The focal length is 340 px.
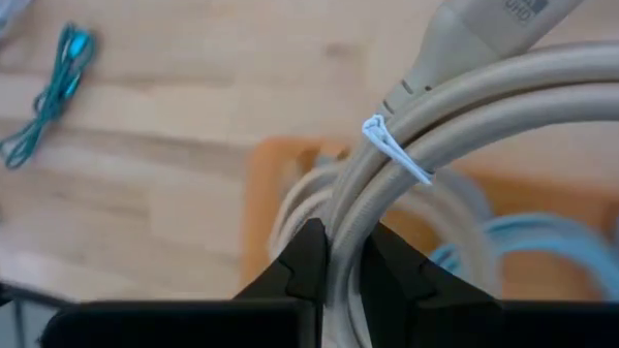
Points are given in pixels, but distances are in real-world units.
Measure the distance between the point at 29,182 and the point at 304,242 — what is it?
380mm

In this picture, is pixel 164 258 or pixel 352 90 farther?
pixel 164 258

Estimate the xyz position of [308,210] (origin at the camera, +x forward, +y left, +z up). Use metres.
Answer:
(0.207, 0.001, -0.022)

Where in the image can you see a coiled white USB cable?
[428,109]

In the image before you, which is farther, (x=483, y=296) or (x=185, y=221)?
(x=185, y=221)

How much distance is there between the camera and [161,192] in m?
0.295

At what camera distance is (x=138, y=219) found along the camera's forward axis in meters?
0.308

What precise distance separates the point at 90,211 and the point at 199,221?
122 millimetres

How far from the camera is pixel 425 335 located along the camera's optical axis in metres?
0.057

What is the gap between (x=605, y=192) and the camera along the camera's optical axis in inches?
8.20

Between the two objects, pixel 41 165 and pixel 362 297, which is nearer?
pixel 362 297

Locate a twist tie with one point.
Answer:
(391, 151)

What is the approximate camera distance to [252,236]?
0.918ft

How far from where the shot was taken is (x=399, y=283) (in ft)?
0.217

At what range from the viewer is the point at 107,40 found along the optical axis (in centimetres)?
27.9

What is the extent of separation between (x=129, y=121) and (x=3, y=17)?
0.139 meters

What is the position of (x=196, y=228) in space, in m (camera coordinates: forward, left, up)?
(0.293, 0.099, -0.048)

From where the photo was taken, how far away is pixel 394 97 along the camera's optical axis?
0.087 m

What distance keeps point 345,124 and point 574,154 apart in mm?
144
